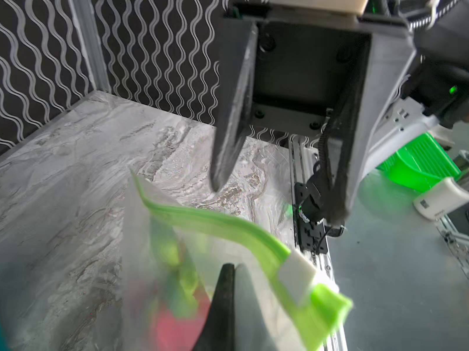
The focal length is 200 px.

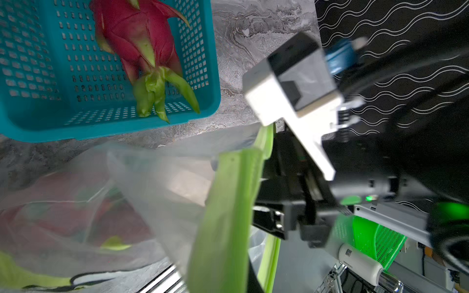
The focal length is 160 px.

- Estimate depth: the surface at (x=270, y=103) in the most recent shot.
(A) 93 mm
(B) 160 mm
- A
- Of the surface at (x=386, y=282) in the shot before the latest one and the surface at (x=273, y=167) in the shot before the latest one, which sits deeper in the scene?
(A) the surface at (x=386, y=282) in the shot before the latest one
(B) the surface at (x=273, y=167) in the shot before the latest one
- B
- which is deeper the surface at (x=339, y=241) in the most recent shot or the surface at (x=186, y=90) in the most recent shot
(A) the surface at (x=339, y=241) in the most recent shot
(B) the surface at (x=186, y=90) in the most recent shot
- A
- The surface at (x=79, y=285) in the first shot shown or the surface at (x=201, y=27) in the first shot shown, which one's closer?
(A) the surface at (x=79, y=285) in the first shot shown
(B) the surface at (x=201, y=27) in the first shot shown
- A
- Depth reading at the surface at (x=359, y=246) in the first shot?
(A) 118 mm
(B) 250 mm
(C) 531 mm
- C
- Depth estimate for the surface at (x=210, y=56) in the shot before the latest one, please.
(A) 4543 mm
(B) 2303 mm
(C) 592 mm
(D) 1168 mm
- C
